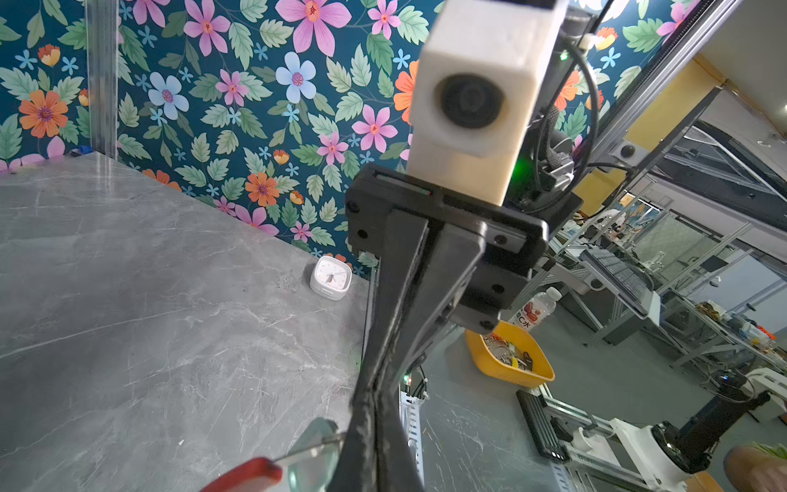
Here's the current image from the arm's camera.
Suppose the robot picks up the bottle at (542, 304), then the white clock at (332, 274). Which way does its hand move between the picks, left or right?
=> left
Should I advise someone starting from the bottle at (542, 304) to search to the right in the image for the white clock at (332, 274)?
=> no
